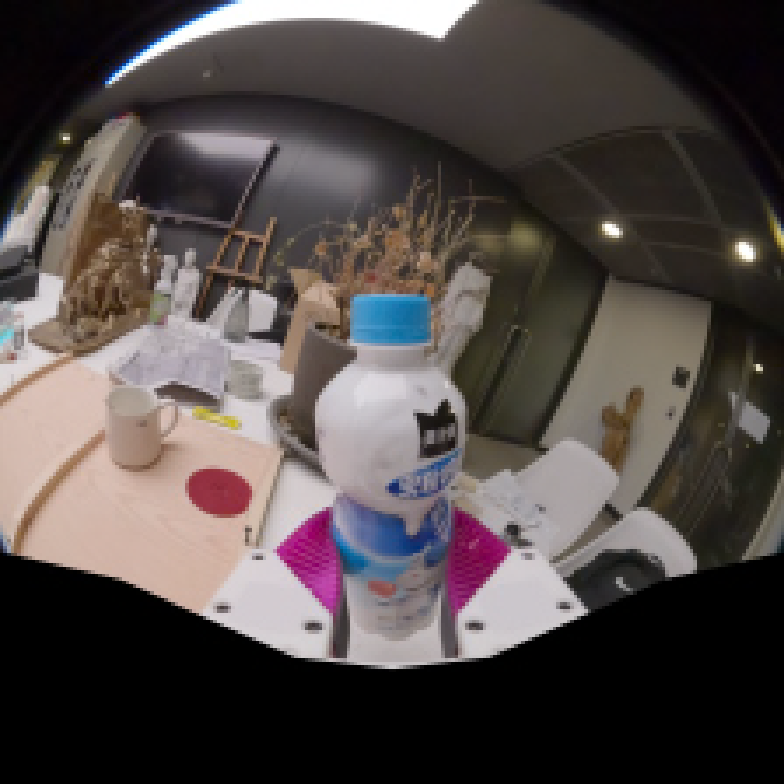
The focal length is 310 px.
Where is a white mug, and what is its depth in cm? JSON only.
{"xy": [134, 435], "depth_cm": 25.9}
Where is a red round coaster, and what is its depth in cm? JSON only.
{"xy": [222, 495], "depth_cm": 32.2}
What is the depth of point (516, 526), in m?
0.886
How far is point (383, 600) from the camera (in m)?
0.111
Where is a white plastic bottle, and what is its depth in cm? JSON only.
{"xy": [390, 425], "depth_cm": 8.4}
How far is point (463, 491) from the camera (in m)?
1.117
